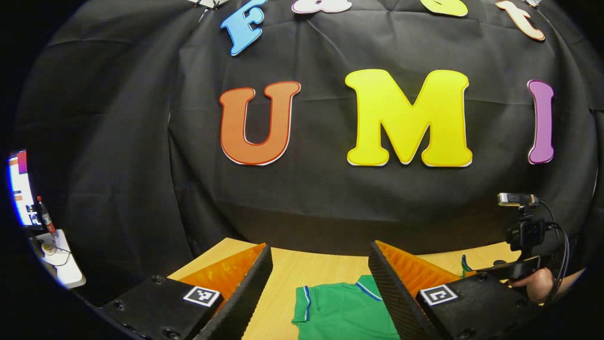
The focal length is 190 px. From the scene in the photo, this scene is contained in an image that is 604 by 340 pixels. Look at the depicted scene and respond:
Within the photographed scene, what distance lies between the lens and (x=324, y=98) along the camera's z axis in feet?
1.480

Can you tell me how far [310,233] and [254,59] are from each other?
25.40 inches

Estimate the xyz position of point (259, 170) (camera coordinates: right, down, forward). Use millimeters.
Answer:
(-126, 3, 549)

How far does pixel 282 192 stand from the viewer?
54.2cm

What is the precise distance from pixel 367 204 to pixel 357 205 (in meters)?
0.027

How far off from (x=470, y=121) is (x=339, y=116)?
36.9 cm

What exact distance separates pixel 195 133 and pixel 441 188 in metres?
0.803

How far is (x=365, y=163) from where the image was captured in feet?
1.483

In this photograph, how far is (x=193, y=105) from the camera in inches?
22.12

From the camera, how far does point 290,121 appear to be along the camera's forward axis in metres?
0.491

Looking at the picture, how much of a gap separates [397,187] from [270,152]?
1.191 ft

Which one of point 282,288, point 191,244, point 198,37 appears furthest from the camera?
point 191,244

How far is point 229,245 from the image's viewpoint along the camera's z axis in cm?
61.9

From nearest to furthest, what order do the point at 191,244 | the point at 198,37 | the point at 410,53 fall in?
1. the point at 410,53
2. the point at 198,37
3. the point at 191,244

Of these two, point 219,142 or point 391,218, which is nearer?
point 391,218

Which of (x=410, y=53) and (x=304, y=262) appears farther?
(x=304, y=262)

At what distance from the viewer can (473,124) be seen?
1.090 ft

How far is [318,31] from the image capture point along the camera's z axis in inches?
16.10

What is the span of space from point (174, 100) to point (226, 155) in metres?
0.351

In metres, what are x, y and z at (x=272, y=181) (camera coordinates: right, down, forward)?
(-0.086, 0.037, 0.543)

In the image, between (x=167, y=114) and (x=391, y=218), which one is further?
(x=167, y=114)

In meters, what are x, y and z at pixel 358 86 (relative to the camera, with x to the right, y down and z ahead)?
(0.138, -0.240, 0.414)

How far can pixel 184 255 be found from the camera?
62.4 cm
